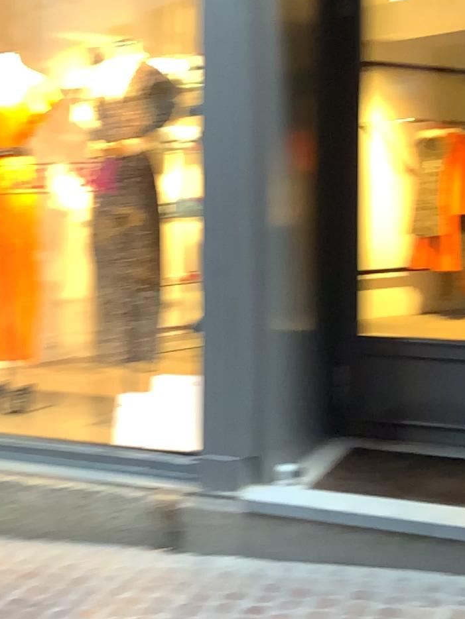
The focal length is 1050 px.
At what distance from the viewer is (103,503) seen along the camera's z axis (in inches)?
168

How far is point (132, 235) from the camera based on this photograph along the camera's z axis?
186 inches

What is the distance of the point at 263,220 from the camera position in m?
3.97

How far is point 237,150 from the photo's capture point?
154 inches

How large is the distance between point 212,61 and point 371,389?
1.76 m

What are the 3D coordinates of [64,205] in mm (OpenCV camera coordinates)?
(-774, -478, 4806)

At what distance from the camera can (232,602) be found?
11.6 ft

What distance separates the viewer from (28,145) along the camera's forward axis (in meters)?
4.81

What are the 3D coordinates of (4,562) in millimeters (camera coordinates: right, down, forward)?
(-869, 964, 4049)

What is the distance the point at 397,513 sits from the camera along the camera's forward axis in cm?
371

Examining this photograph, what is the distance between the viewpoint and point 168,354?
189 inches

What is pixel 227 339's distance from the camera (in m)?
4.02

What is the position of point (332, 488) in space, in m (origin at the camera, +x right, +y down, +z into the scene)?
(0.37, 0.67, 3.99)
